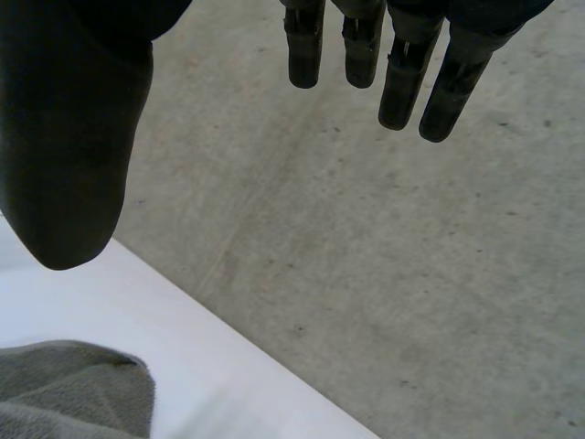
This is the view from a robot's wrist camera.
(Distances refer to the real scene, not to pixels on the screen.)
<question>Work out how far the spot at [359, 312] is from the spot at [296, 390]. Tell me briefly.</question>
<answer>17.4 centimeters</answer>
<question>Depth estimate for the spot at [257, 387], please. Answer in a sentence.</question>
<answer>It's about 56.6 centimeters away.</answer>
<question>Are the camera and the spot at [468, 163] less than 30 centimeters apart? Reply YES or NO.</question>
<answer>NO</answer>
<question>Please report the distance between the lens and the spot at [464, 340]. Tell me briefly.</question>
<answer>Estimated at 59.9 centimeters.</answer>
